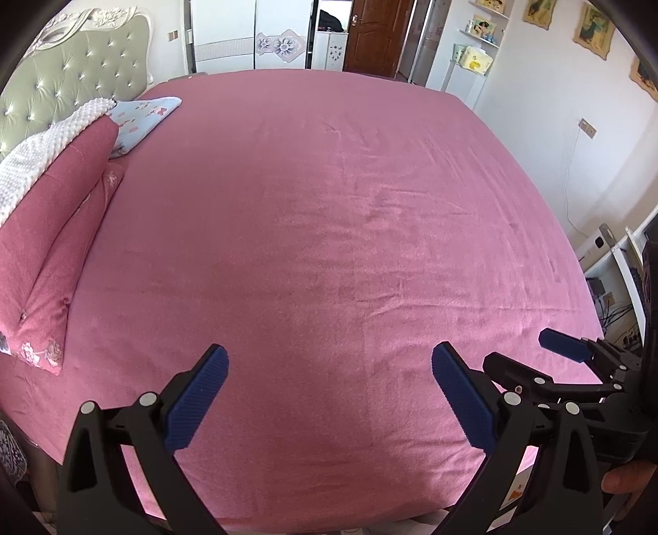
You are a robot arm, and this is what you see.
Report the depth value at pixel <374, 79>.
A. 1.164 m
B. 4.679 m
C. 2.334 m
A
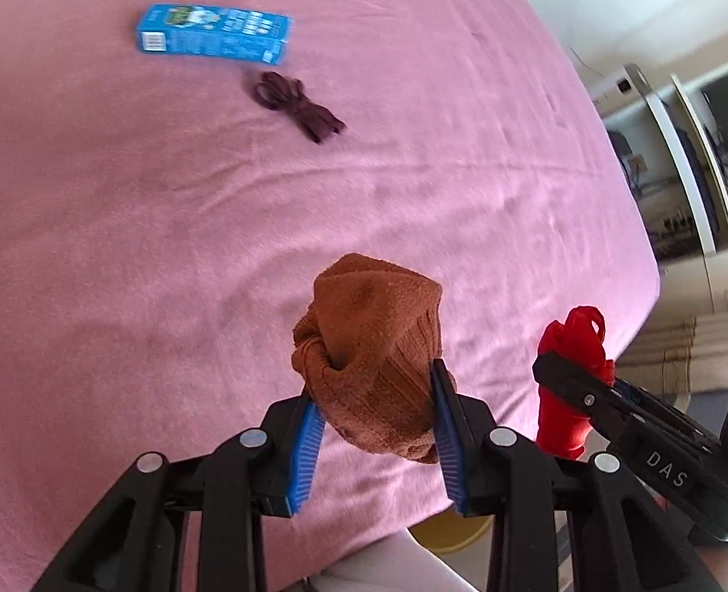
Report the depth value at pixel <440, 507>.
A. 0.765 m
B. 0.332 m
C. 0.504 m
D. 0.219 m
B
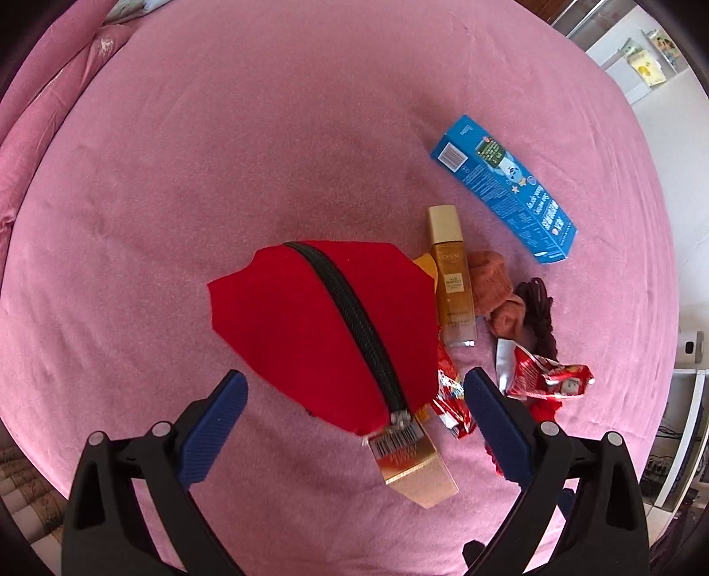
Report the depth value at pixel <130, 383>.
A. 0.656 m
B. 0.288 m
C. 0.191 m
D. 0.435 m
C
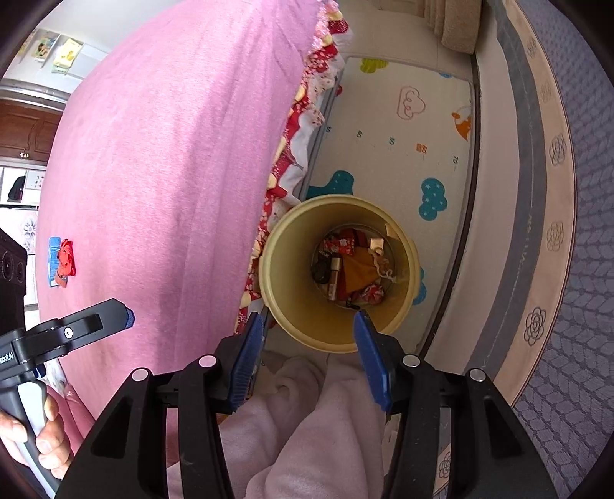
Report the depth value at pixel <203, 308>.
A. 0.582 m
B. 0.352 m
B
